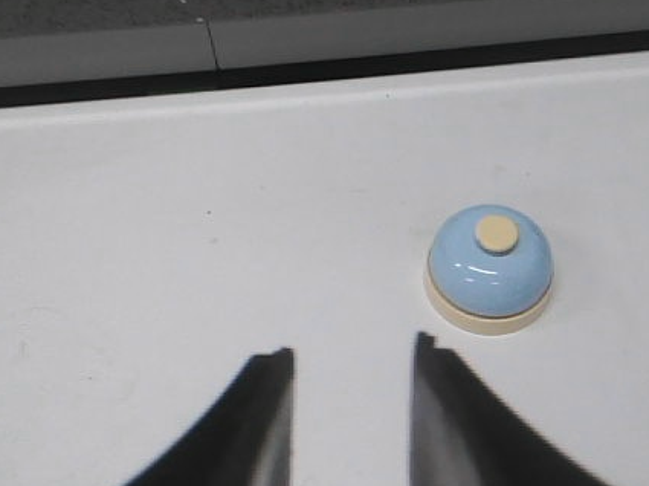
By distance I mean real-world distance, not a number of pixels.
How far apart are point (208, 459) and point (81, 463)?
28.7cm

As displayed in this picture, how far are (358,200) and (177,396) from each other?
0.142 meters

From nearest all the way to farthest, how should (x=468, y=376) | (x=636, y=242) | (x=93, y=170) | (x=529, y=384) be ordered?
1. (x=468, y=376)
2. (x=529, y=384)
3. (x=636, y=242)
4. (x=93, y=170)

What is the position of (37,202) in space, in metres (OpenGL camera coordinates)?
(-0.162, 0.023, -0.431)

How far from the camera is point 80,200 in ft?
1.408

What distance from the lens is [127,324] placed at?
38.0cm

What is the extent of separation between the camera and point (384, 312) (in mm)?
374

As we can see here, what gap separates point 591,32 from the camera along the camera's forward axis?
46.3 cm

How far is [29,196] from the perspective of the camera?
0.433 m

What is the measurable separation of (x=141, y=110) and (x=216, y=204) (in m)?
0.092

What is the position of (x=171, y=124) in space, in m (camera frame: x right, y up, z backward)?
(-0.093, 0.072, -0.458)

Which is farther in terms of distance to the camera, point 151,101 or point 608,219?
point 151,101

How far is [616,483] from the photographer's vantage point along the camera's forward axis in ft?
1.043

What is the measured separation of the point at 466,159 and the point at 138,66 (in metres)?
0.210

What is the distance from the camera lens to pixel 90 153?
1.474 feet

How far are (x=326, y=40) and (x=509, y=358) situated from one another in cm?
22.0

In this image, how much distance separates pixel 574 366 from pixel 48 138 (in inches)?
12.89

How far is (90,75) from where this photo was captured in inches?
18.61

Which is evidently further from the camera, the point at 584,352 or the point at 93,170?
the point at 93,170

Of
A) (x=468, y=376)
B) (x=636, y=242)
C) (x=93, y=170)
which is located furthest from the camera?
(x=93, y=170)

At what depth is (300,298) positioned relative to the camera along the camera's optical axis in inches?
15.01

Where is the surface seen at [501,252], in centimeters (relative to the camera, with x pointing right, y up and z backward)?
(8.2, -0.5, -34.3)

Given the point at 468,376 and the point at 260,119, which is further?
the point at 260,119
